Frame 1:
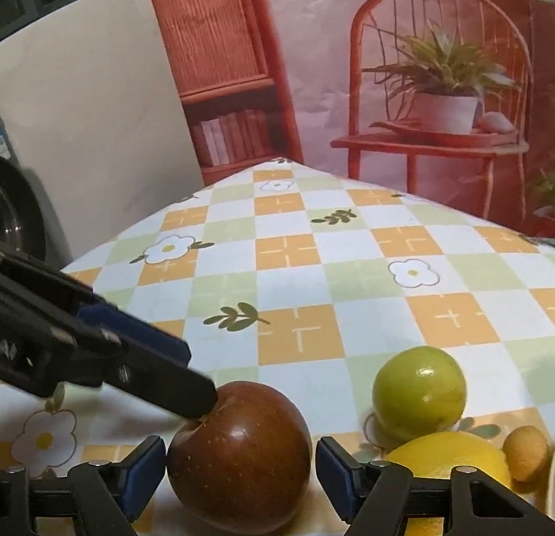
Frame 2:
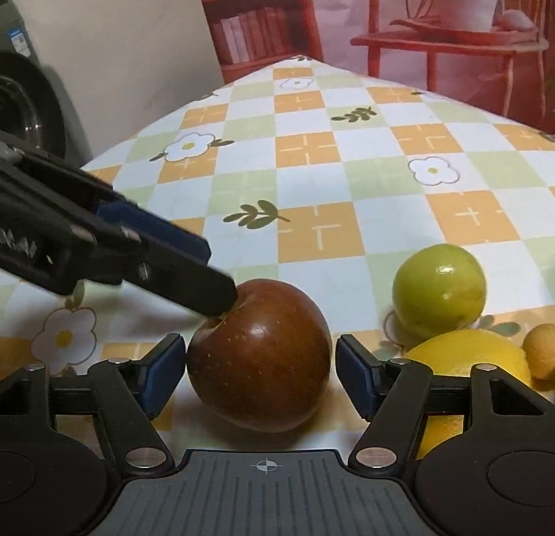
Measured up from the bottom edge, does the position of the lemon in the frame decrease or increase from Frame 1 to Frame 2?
Increase.
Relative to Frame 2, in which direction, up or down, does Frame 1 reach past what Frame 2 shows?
Up.
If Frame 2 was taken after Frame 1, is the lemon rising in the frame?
Yes.
